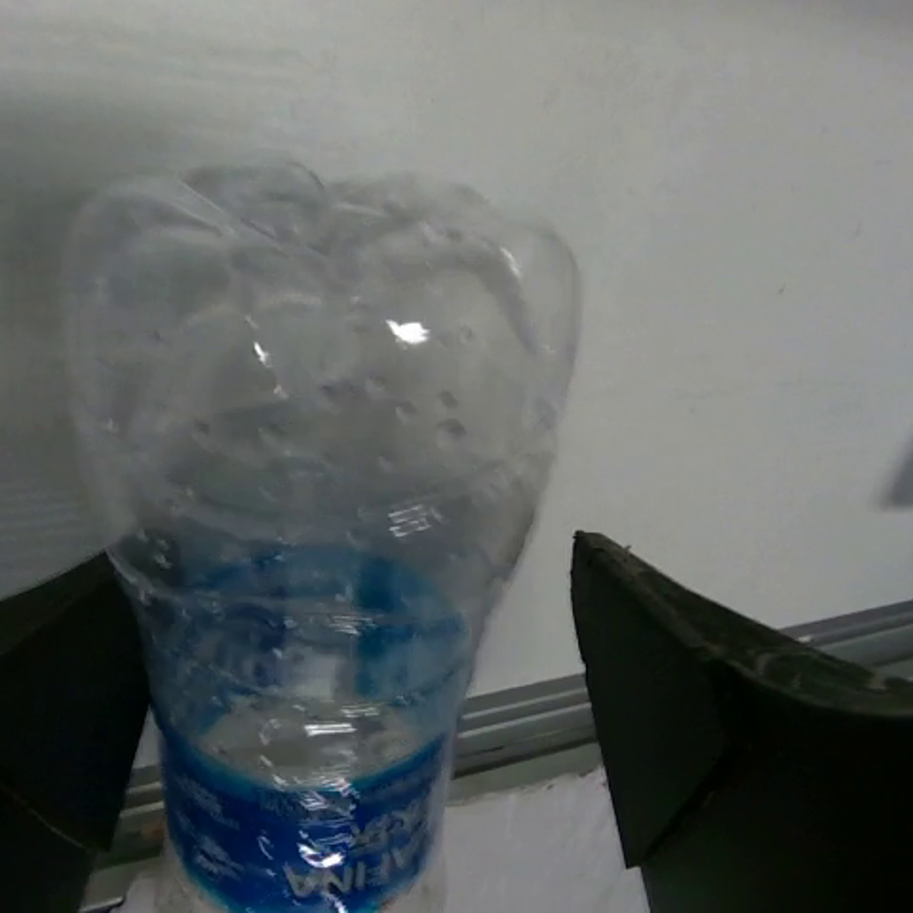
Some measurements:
In the direction the gripper is pointing, how far off is the bottle located at 324,369? Reply in plain English. About 0.8 inches.
